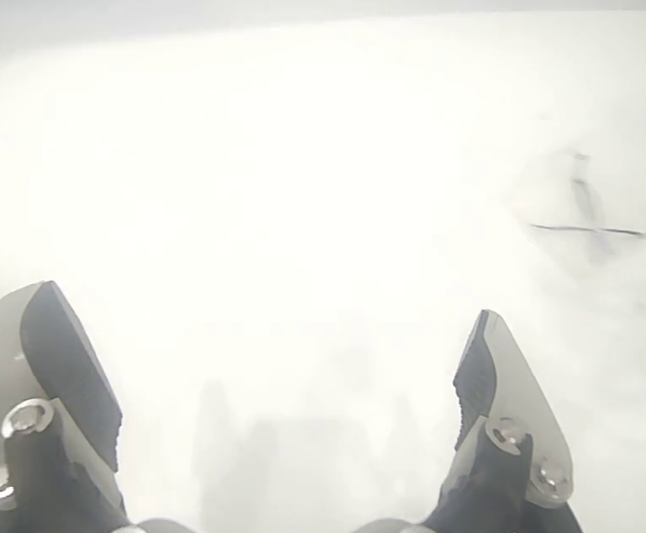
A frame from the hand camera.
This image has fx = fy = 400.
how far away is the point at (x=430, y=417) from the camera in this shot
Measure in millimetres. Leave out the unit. 248
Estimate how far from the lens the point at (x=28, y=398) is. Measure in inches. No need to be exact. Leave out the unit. 3
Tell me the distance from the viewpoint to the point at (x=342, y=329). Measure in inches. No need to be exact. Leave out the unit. 11
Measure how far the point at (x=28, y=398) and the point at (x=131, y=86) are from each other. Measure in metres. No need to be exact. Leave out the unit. 0.37
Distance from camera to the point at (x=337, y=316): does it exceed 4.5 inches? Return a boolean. True
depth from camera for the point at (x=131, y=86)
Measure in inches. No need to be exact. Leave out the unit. 14
